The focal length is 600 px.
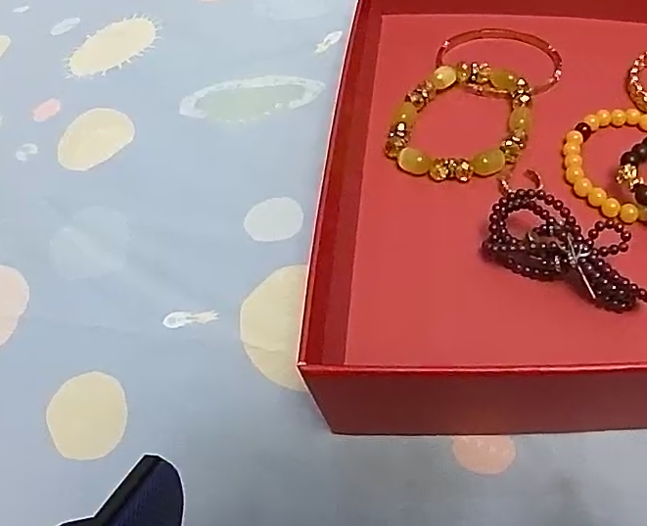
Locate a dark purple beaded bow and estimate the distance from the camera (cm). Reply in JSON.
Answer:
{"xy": [559, 258], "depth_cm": 19.6}

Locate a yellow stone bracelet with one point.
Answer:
[461, 121]

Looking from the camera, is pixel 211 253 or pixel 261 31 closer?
pixel 211 253

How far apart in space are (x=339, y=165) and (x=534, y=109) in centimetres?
11.3

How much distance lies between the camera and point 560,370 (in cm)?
13.4

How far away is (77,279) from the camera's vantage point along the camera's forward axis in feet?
0.791

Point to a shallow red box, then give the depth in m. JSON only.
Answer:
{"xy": [634, 396], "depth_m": 0.144}

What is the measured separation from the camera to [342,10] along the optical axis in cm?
33.2

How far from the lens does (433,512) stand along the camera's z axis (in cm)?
16.5

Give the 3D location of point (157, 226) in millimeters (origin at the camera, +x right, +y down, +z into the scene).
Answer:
(-71, -15, 250)

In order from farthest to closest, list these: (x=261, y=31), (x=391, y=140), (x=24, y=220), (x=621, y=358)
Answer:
(x=261, y=31)
(x=24, y=220)
(x=391, y=140)
(x=621, y=358)

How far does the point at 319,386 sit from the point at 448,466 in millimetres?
53

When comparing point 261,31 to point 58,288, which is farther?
point 261,31

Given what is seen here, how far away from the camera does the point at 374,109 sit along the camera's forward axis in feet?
0.885

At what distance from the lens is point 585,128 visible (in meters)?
0.239

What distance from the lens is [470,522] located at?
0.162 m

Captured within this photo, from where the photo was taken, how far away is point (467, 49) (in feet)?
0.950

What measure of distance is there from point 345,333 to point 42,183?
0.184m

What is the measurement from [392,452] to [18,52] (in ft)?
1.252

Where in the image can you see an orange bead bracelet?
(594, 160)

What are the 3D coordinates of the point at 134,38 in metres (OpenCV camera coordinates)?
(-0.124, -0.141, 0.353)
